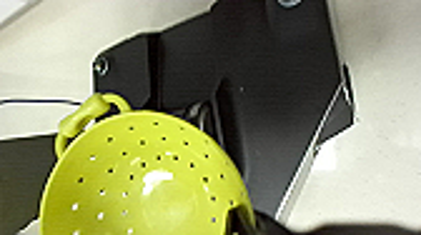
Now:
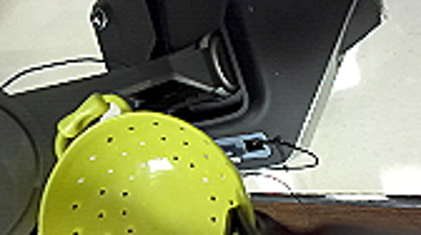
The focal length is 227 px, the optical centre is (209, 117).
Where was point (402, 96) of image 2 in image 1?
[373, 193]
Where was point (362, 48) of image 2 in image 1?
[337, 142]
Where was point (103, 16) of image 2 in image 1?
[106, 65]
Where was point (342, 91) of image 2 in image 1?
[318, 178]
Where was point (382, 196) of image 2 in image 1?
out of view
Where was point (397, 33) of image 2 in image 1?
[368, 134]
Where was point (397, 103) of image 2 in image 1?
[368, 199]
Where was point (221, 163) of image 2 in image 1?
moved
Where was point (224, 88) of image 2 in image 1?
hidden
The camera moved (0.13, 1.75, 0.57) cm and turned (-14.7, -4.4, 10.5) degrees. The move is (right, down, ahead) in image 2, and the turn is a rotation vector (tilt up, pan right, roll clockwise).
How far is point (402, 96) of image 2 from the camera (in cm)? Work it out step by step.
Same point in image 1: (373, 193)
Lens distortion: small
Corrected for the turn = (373, 193) rotated by (14.7, 4.4, -10.5) degrees = (401, 102)
Disparity in y = 102 - 96 = 6 px, too small to triangulate
Estimated depth ≈ 59.9 cm
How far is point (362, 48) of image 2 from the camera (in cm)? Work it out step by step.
Same point in image 1: (337, 142)
Lens distortion: small
Corrected for the turn = (337, 142) rotated by (14.7, 4.4, -10.5) degrees = (361, 56)
Disparity in y = 56 - 48 = 8 px, too small to triangulate
Estimated depth ≈ 61.1 cm
